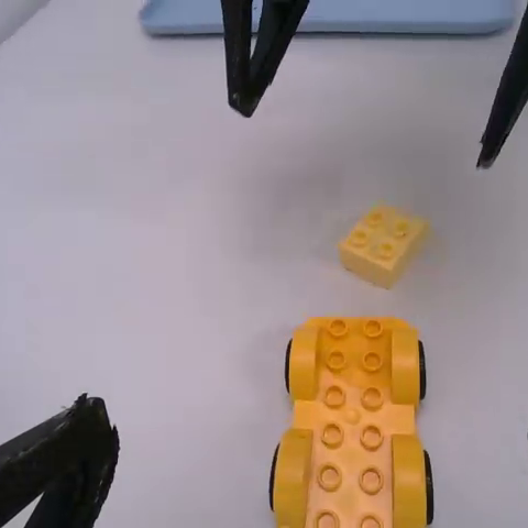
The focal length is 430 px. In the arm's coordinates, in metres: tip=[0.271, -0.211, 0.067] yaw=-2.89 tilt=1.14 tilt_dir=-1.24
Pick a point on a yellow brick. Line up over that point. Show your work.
Yellow brick: at (383, 245)
Going straight down, the gripper lands at: (356, 498)
Error right in the picture ≈ 0.021 m
Error up in the picture ≈ 0.118 m
Picture right, in the arm's axes = (cos(yaw), sin(yaw)) = (cos(-2.89), sin(-2.89)) = (-0.969, -0.249)
Picture up, in the arm's axes = (-sin(yaw), cos(yaw)) = (0.249, -0.969)
Move = error right · picture right + error up · picture up = 0.021 · (-0.969, -0.249) + 0.118 · (0.249, -0.969) = (0.009, -0.120) m
Goal = tip + move = (0.271, -0.211) + (0.009, -0.120) = (0.280, -0.331) m
Distance to move = √(0.009² + (-0.120)²) = 0.120 m
Lined up before moving (within 0.02 m)? 0.120 ≥ 0.02, so no
